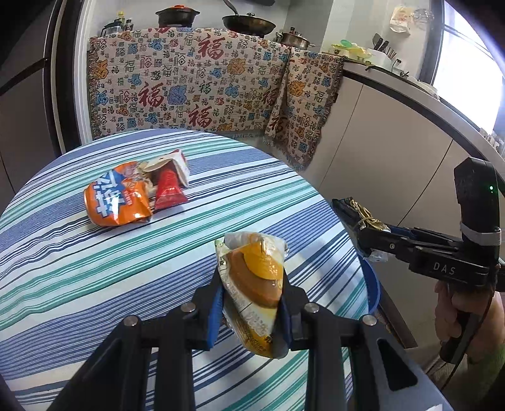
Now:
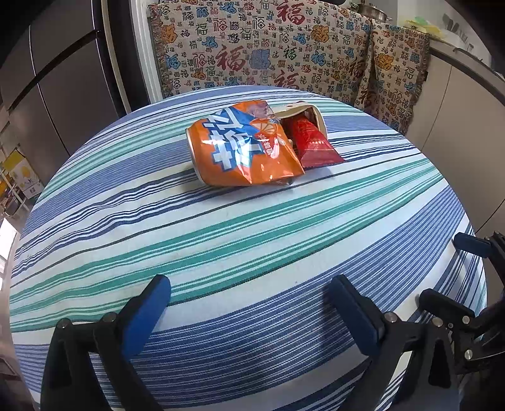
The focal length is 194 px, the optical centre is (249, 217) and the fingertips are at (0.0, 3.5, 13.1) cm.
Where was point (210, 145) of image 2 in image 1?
[94, 202]
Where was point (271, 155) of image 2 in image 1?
[130, 205]
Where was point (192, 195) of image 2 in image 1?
[92, 232]
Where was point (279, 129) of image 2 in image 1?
[139, 184]
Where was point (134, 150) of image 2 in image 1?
[61, 195]
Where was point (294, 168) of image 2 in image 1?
[145, 212]
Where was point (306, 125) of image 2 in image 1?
[167, 174]
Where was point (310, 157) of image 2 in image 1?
[163, 200]
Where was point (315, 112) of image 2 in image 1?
[174, 163]
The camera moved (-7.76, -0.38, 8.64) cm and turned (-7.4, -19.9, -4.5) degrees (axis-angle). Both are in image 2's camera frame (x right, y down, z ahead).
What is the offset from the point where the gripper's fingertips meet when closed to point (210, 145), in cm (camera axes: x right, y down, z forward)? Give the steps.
Match in image 1: (94, 202)
Lens distortion: too large to triangulate
Depth by eye ~ 12.5 cm
Right of the camera ~ -2.7 cm
Down from the camera ~ -5.0 cm
From the fingertips = (right, down, depth) - fingertips = (-2.7, -5.0, 12.5) - (0.0, 3.5, 13.1) = (-2.7, -8.5, -0.6) cm
Is that point where the fingertips would close? no
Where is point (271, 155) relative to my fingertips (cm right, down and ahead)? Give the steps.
Match in image 1: (130, 205)
Lens distortion: too large to triangulate
Depth by eye ~ 13.7 cm
Right of the camera ~ 1.7 cm
Down from the camera ~ -4.6 cm
From the fingertips = (right, down, depth) - fingertips = (1.7, -4.6, 13.7) - (0.0, 3.5, 13.1) = (1.7, -8.1, 0.6) cm
Is that point where the fingertips would close? no
